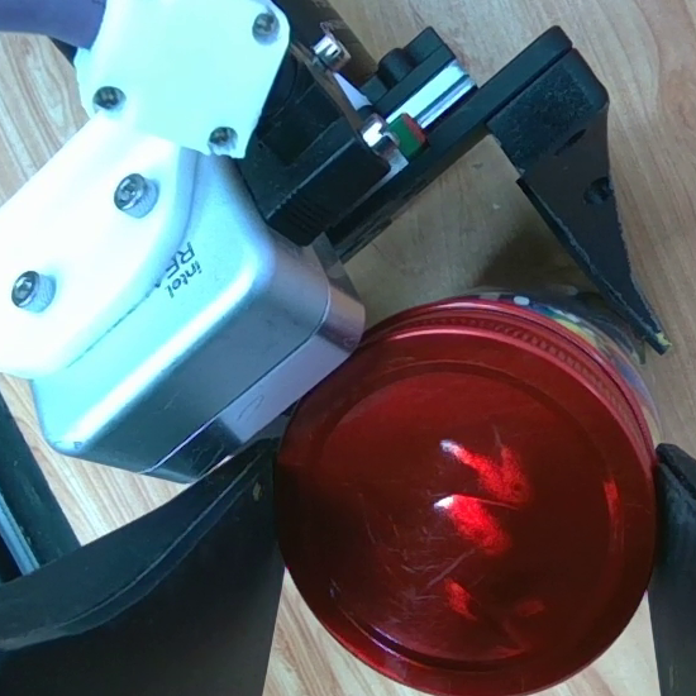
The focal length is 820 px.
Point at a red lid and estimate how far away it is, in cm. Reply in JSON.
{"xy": [466, 458], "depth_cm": 12.4}
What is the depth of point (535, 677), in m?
0.13
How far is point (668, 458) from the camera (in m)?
0.14
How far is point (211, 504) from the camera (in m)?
0.11
